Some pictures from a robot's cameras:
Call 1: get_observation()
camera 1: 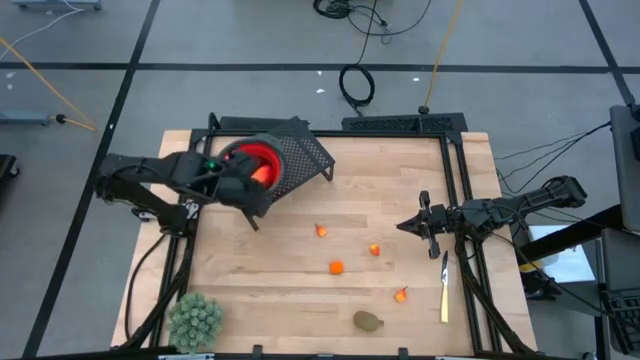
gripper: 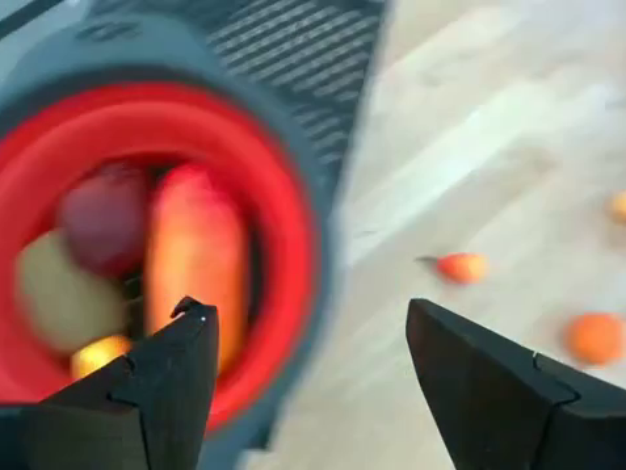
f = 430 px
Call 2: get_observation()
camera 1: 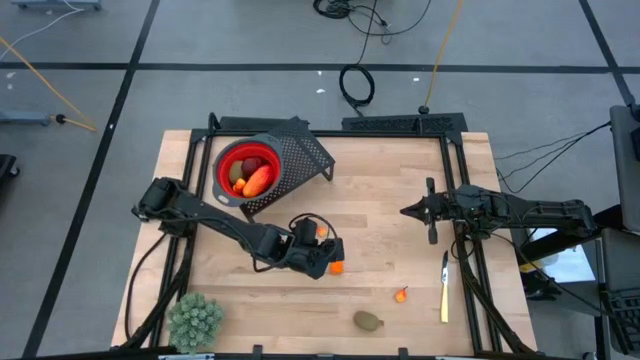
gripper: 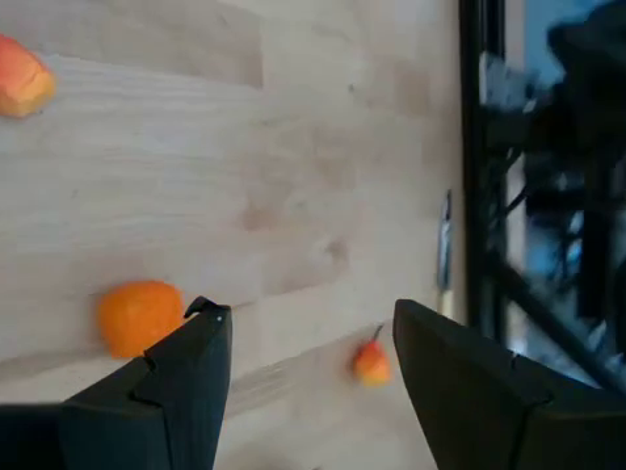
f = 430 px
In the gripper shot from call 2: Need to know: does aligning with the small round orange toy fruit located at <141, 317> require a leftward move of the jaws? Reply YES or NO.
YES

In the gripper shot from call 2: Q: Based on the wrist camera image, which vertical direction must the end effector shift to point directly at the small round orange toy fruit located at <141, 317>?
Shift down, then it points at the small round orange toy fruit located at <141, 317>.

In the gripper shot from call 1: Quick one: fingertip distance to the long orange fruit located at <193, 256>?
It measures 0.112m.

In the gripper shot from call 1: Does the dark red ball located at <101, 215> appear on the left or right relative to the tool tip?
Left, as far as I can tell.

